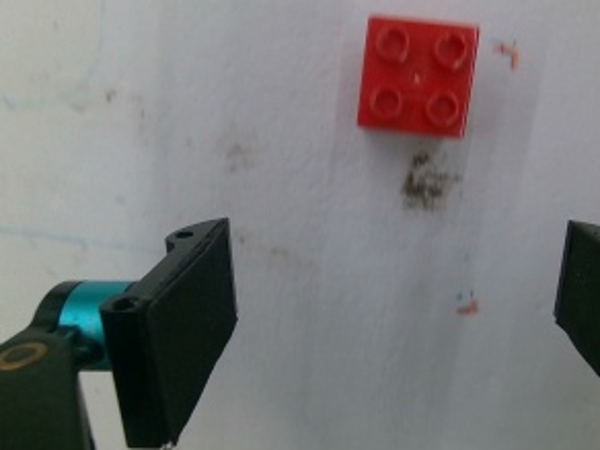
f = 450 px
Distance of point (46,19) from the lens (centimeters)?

Maybe 18.9 cm.

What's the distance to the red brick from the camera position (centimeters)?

Close to 14.5 cm.

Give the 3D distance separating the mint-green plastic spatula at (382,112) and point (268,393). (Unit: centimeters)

I can't answer that: there isn't a mint-green plastic spatula in the photo.

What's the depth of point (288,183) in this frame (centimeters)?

Around 18.2 cm.

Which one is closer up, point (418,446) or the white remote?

I don't see the white remote anywhere in the frame.

